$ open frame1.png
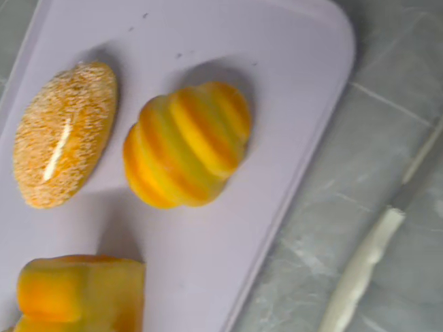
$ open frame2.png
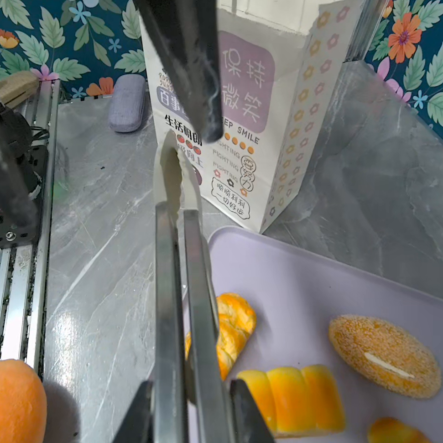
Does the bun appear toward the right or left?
Right

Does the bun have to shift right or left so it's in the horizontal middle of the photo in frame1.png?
Right

